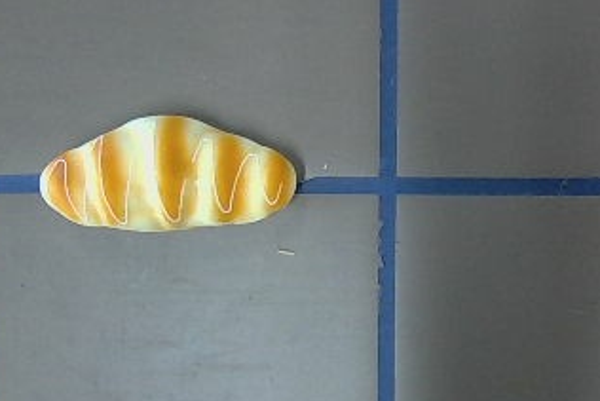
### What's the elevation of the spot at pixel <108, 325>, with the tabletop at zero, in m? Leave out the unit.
0.00

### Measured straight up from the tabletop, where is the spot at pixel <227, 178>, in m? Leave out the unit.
0.03

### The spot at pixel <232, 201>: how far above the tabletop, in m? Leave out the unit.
0.03

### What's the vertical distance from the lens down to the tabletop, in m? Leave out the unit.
0.49

